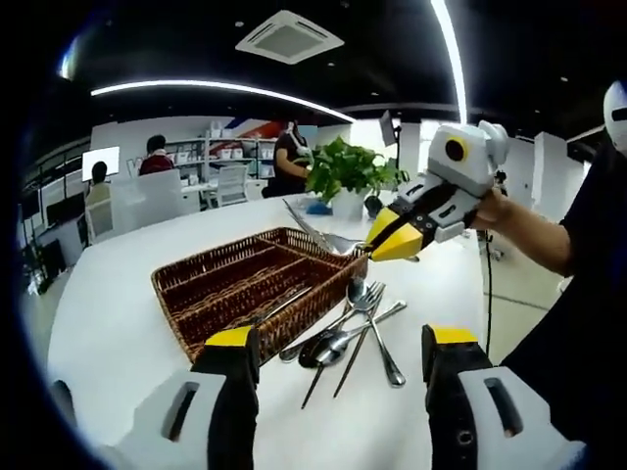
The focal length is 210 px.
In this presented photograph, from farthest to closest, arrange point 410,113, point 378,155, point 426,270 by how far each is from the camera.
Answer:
point 410,113 → point 378,155 → point 426,270

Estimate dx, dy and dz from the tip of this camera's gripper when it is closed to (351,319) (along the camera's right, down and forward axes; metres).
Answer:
(0.031, 0.066, 0.164)

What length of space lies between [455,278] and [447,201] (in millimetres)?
282

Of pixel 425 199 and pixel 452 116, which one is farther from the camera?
pixel 452 116

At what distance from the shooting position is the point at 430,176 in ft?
0.705

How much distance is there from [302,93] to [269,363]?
446.3 cm

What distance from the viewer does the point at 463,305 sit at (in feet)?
1.004

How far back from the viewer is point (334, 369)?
0.669 ft

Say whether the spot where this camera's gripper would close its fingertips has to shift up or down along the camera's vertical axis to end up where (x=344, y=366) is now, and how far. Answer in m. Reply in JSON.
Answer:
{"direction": "down", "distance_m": 0.095}

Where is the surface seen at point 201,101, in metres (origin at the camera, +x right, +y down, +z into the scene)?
(-2.557, -2.723, 2.741)

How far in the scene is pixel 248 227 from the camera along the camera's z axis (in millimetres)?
675

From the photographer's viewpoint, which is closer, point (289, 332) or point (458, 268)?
point (289, 332)

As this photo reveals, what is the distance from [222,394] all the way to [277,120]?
5.123 metres

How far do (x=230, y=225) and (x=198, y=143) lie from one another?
3.813 m

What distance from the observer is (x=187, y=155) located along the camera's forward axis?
301.8 centimetres

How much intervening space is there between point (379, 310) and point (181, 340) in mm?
278

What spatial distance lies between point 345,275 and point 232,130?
14.603ft

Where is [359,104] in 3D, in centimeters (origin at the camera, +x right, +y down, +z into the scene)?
(61.2, -309.7, 394.1)

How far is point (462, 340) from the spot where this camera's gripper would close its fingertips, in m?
0.081

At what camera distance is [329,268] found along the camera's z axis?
0.346m

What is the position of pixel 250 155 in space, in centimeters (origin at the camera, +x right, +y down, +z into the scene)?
(-170.1, -177.7, 380.7)

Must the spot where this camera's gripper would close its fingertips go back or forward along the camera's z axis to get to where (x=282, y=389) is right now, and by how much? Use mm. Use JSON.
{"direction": "forward", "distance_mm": 48}

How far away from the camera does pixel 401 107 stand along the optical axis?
3618 mm

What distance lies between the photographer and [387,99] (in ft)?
11.546

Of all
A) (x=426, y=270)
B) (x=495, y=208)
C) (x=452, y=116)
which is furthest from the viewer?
(x=452, y=116)

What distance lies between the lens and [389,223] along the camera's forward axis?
7.63 inches
